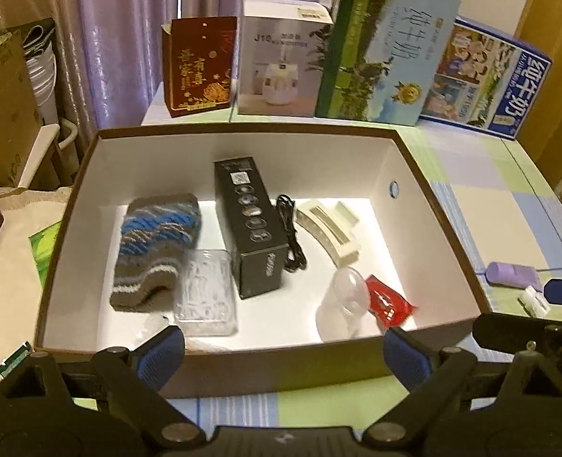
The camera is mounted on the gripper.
The depth of pixel (206, 207) is seventeen inches.
The 3D distance between pixel (462, 362) and pixel (253, 23) comes to twenty inches.
In camera coordinates, pixel (97, 269) has a depth of thirteen inches.
Seen from the camera, pixel (92, 178) lies at a depth of thirteen inches.
Of pixel (10, 263) and pixel (253, 23), the one in front from the camera's view is pixel (253, 23).
The camera sees pixel (10, 63) at a depth of thirty inches.
The distance of pixel (92, 178) from pixel (97, 269) is about four inches.
